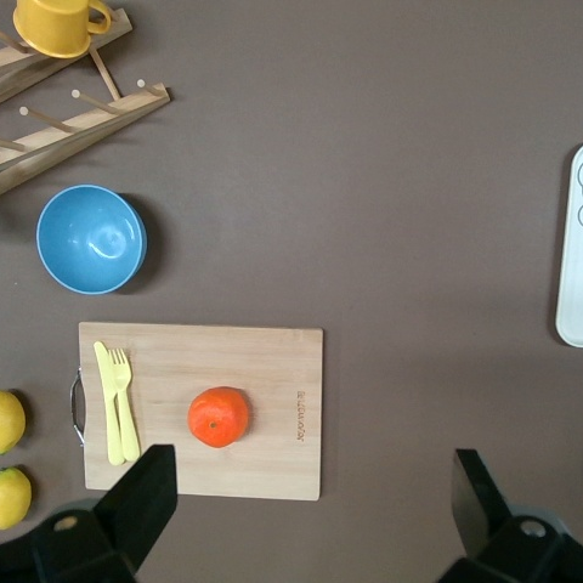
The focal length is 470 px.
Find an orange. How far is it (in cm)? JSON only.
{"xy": [218, 413], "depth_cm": 58.0}
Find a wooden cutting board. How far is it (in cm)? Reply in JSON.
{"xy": [177, 361], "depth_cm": 63.1}
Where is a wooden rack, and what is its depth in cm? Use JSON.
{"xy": [13, 67], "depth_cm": 57.4}
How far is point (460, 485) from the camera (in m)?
0.141
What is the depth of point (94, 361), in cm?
63.5
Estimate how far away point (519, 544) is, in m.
0.099
